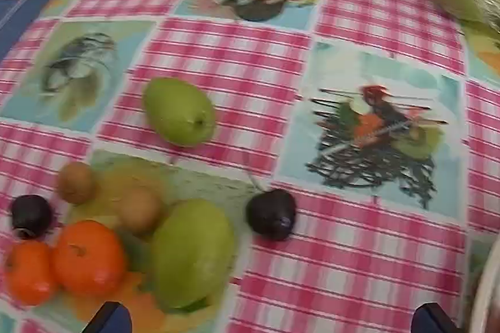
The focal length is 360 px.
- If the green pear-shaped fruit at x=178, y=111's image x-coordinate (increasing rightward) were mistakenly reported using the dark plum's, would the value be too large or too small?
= too small
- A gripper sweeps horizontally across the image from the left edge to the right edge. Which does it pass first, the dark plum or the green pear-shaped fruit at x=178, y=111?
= the dark plum
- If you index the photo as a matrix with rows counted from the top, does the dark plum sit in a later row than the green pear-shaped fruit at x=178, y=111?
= yes
